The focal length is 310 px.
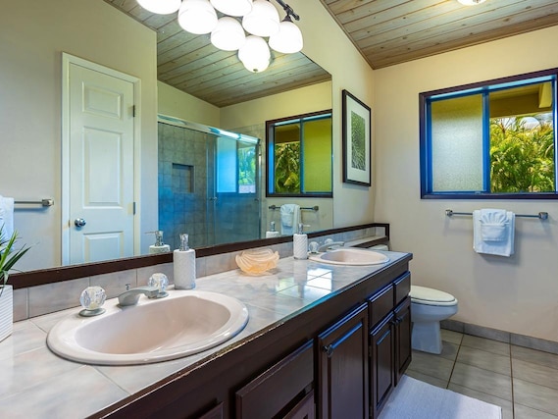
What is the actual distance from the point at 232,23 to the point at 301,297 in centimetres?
134

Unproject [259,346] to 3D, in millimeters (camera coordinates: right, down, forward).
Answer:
(-46, 328, 737)

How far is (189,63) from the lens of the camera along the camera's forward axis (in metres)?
1.37

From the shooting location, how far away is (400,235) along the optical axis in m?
2.95

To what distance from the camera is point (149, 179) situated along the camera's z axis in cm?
114

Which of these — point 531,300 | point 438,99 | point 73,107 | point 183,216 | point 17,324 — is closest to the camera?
point 17,324

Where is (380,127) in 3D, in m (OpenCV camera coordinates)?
(1.01, -0.82, 3.06)

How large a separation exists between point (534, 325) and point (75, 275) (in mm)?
3028

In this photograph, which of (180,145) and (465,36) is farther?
(465,36)

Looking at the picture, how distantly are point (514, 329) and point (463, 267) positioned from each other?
1.88ft

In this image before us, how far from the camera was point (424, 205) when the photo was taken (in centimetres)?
282

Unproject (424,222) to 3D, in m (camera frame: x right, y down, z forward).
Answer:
(1.33, 0.12, 2.81)

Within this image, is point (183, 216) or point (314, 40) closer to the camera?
point (183, 216)

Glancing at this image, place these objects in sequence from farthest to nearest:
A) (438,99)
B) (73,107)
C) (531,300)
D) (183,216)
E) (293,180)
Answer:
(438,99) → (531,300) → (293,180) → (183,216) → (73,107)

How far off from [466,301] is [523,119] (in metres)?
1.57

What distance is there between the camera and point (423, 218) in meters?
2.82

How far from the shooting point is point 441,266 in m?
2.73

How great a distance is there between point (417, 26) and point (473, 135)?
1038 millimetres

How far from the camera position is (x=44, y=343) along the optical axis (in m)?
0.69

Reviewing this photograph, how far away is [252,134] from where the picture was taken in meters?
1.71

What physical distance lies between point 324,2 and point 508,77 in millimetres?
1581

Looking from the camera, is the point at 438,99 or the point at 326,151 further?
the point at 438,99

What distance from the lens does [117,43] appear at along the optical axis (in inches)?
41.4
